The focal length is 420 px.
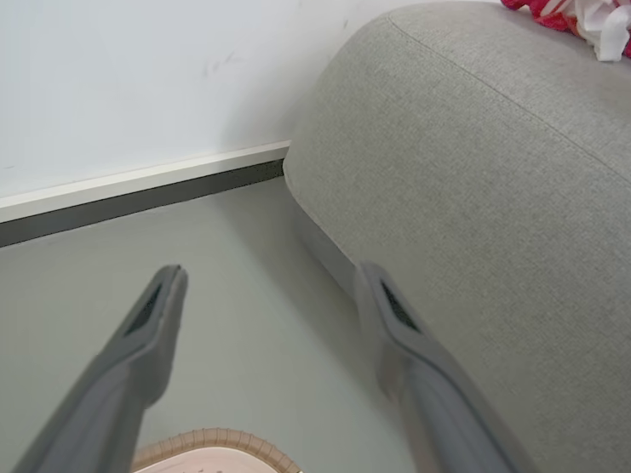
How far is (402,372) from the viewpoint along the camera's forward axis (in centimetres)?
8.0

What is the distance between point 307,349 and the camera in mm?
508

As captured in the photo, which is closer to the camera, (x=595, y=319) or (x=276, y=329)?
(x=595, y=319)

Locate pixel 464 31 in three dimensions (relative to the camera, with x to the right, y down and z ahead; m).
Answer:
(0.135, -0.189, 0.400)

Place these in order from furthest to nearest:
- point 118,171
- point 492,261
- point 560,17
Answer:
point 118,171, point 560,17, point 492,261

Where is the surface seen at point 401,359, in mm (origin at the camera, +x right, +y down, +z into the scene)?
(16, 23, 81)

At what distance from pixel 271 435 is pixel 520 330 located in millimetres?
253

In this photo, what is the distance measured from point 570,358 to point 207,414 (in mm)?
324

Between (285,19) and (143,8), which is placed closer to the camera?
(143,8)

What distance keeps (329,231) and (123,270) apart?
0.26 m

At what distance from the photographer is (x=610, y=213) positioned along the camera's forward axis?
12.35 inches

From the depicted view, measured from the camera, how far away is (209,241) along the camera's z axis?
1.881 ft

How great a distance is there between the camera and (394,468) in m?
0.43

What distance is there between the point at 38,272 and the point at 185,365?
0.679 feet

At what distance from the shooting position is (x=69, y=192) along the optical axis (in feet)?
1.51

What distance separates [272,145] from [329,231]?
0.758 ft

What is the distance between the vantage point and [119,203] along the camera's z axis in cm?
53.2

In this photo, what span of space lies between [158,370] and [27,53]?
15.66 inches

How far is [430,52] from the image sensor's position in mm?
391

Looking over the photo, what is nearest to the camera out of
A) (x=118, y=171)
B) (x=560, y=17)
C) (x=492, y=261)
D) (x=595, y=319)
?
(x=595, y=319)

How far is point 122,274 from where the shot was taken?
0.49 meters

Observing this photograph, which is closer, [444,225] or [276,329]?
[444,225]

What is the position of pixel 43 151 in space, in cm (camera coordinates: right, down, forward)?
(-29.3, -9.3, 41.6)
